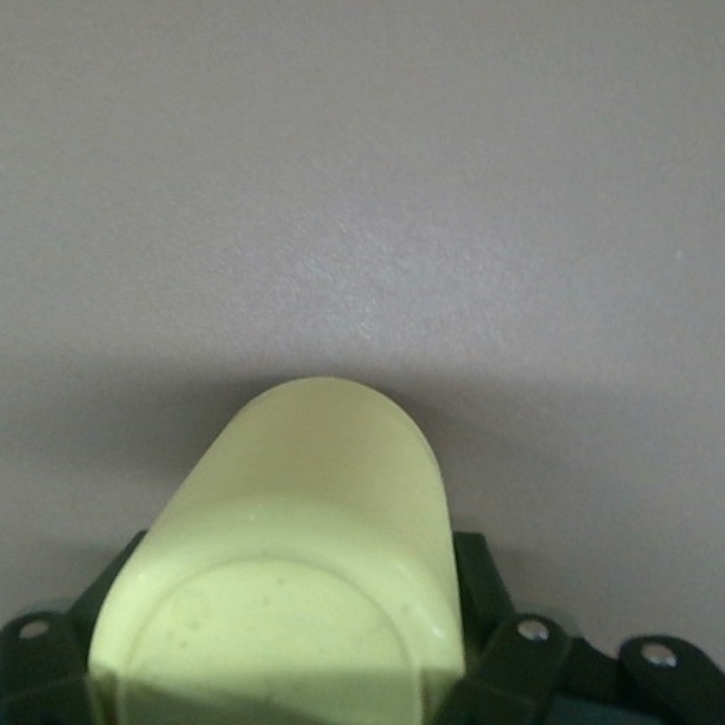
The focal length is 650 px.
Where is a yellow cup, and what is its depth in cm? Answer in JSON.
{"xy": [288, 591], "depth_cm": 10.3}
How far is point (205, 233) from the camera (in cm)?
18.4
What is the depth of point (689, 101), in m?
0.183
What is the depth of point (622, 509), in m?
0.178
